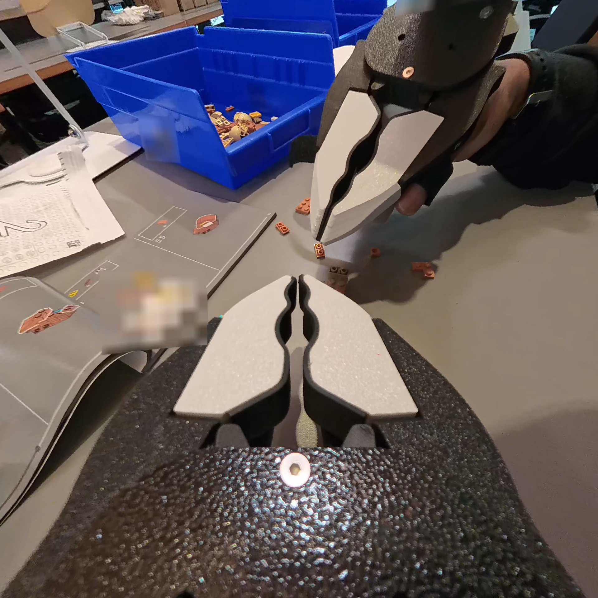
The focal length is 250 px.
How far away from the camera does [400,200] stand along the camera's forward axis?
16.4 centimetres

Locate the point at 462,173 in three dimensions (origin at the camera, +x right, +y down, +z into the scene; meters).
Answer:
(0.191, -0.146, 0.293)

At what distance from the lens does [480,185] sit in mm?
279

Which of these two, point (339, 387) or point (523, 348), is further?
point (523, 348)

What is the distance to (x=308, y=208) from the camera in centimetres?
27.1

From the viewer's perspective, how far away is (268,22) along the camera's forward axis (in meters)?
0.496

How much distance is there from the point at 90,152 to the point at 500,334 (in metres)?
0.577

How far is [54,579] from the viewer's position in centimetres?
3.7

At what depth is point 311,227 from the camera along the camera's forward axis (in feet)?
0.553

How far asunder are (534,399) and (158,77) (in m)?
0.615

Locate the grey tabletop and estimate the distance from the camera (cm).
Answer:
(485, 323), 18.5 cm

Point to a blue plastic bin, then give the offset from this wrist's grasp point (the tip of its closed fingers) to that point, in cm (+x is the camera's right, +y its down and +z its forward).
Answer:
(200, 106), offset (-8.8, -16.3, 8.4)

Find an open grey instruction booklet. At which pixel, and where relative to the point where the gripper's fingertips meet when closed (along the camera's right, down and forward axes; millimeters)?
(181,246), offset (-118, -43, 111)

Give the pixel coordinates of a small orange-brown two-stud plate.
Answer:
(319, 250)

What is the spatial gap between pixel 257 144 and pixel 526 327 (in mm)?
301

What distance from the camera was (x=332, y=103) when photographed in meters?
0.162

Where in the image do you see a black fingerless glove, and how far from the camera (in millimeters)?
[505,129], 188 millimeters

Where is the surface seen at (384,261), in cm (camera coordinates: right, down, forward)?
(7.7, -3.4, 22.6)

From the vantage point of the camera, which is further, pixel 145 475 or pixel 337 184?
pixel 337 184

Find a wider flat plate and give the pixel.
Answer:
[303,206]

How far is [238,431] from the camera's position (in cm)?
5.8

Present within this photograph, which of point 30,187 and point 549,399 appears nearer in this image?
point 549,399

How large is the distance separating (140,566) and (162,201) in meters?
0.344
